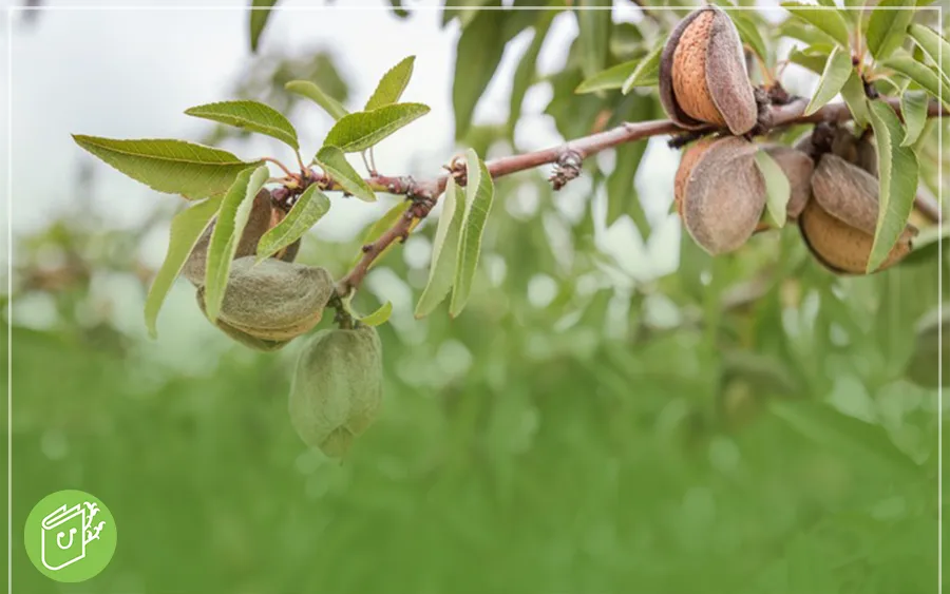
Query: From the camera, how far is the spot at pixel (316, 387)? Measure in cm. Number only.
Result: 46
Query: So how far away from us is the unripe almond at (272, 299) in this picture? Measure in cm. Number only.
Result: 44
Query: distance camera the tan almond shell at (706, 74)
Measure in cm. Number only.
Result: 47
Query: I'd like the distance from the camera to the green leaf at (168, 164). Measure in cm. Number only.
Result: 44
Query: Order the spot at pixel (812, 155) and the brown branch at (567, 157) by distance to the camera: which is closest?
Result: brown branch at (567, 157)
